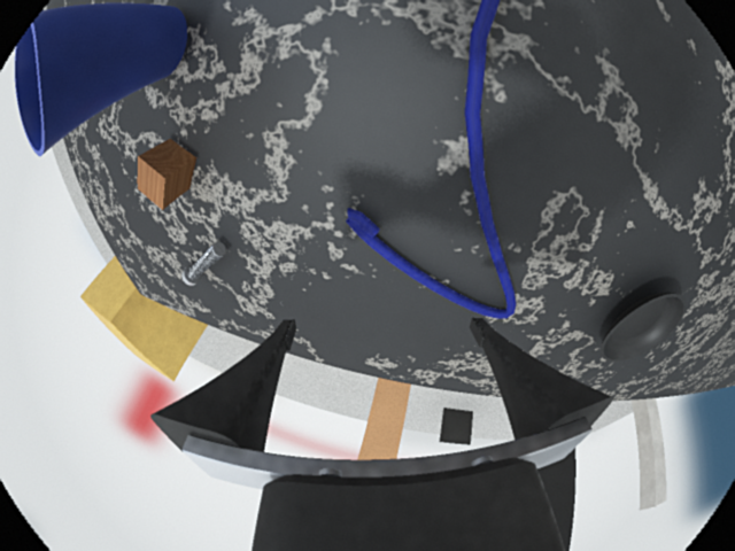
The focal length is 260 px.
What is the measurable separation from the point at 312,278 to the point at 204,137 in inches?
4.66

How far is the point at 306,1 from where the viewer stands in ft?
0.204

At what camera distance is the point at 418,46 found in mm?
72

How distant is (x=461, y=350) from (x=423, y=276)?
94 mm

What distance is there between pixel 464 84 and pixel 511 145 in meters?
0.032

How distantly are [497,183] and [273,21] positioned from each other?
0.413 feet

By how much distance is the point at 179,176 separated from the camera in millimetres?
123

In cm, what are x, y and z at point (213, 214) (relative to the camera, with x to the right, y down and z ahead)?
(-10.9, -4.3, 15.9)

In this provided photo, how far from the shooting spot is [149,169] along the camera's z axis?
105 mm

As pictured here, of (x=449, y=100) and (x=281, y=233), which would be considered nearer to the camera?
(x=449, y=100)

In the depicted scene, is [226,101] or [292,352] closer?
[226,101]

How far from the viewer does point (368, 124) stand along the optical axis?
0.329 ft

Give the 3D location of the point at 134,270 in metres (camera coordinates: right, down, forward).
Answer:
(-0.332, -0.007, 0.268)

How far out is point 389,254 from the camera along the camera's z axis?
0.465 feet

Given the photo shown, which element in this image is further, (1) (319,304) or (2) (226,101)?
(1) (319,304)

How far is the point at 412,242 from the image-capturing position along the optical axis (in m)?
0.139

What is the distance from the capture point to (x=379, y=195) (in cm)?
12.4
